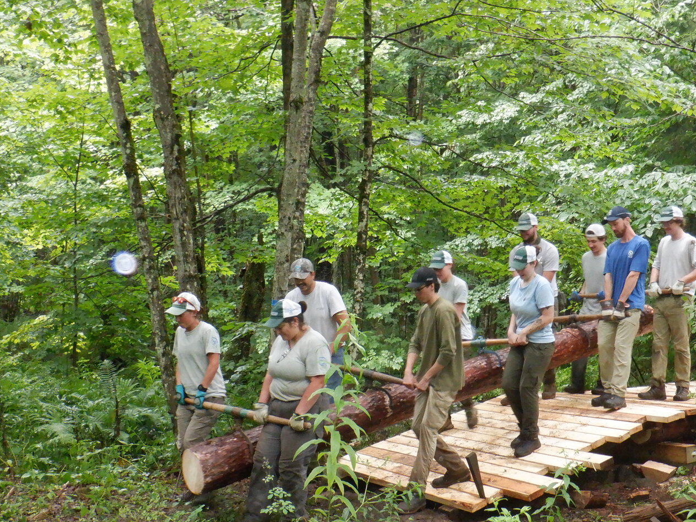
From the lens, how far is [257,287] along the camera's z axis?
43.1 ft

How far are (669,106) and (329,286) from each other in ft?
17.0

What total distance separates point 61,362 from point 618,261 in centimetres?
1163

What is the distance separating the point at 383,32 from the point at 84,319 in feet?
26.3

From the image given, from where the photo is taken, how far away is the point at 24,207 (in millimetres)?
11178

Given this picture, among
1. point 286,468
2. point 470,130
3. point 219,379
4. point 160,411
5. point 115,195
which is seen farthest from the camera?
point 470,130

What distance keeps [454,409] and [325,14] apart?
5.94 meters

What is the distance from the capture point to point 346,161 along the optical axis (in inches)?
549

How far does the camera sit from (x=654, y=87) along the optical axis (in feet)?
26.7

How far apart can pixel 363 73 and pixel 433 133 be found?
1.52 metres

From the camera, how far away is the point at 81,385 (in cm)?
1120

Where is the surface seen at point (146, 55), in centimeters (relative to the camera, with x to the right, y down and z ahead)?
(-224, -231, 802)

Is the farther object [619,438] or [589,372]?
[589,372]

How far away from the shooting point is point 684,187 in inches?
390

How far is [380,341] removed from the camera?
11.8m

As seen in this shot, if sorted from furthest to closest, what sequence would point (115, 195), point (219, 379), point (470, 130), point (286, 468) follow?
point (470, 130) → point (115, 195) → point (219, 379) → point (286, 468)

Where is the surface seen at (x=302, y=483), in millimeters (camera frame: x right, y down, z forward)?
(-406, 2039, 6150)

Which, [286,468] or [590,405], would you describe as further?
[590,405]

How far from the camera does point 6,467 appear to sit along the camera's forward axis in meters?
8.30

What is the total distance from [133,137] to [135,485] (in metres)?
5.21

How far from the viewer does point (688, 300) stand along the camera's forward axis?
7.16 meters

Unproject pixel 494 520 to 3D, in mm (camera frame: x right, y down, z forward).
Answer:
(726, 1289, 3230)

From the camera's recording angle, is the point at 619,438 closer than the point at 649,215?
Yes
